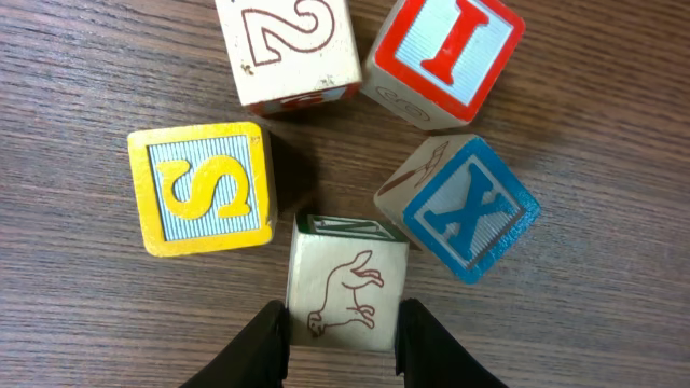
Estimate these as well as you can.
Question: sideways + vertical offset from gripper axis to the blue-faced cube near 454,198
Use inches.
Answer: To line the gripper up with the blue-faced cube near 454,198 in its own frame, it should move 1.1 inches to the right and 1.3 inches up.

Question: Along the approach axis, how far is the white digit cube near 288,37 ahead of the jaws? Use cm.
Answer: The white digit cube near 288,37 is 1.6 centimeters ahead.

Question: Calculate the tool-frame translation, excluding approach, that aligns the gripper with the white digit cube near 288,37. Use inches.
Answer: To center the white digit cube near 288,37 on the tool axis, the gripper moves 0.5 inches to the left and 2.7 inches up.

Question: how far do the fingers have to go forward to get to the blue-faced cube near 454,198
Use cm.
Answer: Estimated 0.9 centimeters.

